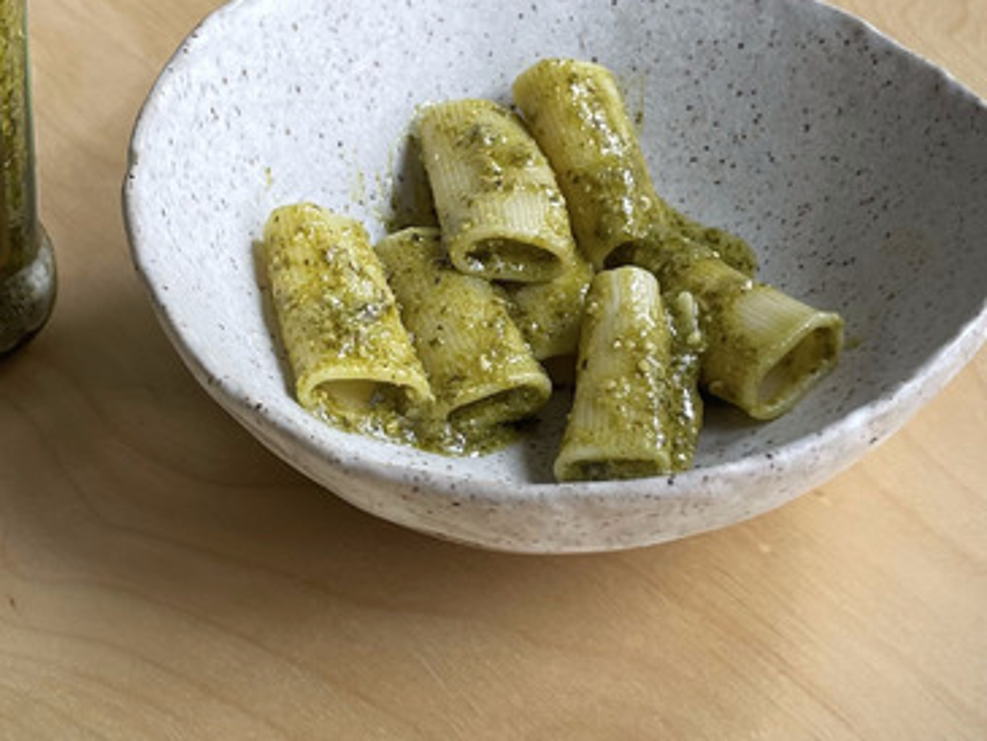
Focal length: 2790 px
Question: Jaw opening for the rigatoni pasta @ x=339, y=317? Use centimeters. Leave out the unit.
Answer: 2.5

Question: Check the length of the rigatoni pasta @ x=339, y=317. Use centimeters. Leave out the unit.
Answer: 4.7

Question: I want to know how far the rigatoni pasta @ x=339, y=317 is from the camera. Use centimeters. Leave out the unit.
Answer: 57.3

Question: Distance, the speckled bowl @ x=717, y=152 to the rigatoni pasta @ x=339, y=317? Use centimeters. Leave out the unit.
Answer: 12.6

